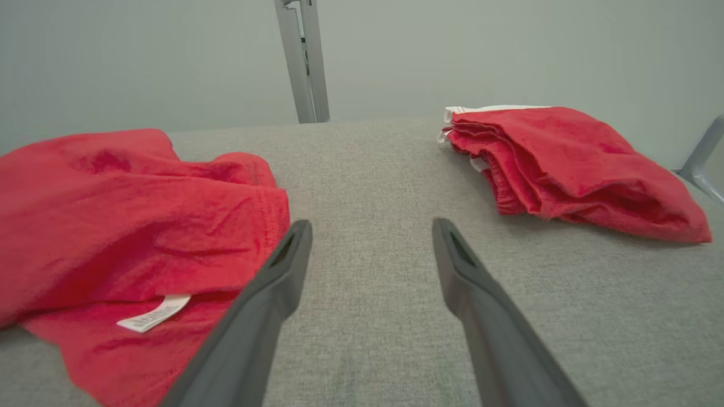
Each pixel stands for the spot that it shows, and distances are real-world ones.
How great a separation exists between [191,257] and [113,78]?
0.688 metres

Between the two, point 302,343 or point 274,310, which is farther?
point 302,343

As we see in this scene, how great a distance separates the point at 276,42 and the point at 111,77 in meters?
0.369

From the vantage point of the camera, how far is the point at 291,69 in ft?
2.055

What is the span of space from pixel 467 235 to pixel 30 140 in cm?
103.0

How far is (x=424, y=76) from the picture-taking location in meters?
0.647

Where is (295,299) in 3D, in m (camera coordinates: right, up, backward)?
(-0.020, -0.029, -0.090)

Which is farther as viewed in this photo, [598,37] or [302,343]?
[598,37]

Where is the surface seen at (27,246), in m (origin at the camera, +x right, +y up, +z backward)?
(-0.191, -0.025, -0.160)

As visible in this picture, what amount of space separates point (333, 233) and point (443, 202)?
94 mm

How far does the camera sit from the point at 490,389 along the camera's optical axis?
6.1 centimetres

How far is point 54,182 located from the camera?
0.201m

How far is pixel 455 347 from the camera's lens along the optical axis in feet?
0.515

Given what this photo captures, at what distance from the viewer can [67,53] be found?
581mm

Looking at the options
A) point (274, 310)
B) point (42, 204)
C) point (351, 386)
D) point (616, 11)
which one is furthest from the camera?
point (616, 11)

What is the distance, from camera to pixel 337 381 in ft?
0.480

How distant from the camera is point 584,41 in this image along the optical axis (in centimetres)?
60.5

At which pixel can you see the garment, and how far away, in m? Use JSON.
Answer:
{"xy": [105, 223], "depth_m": 0.169}
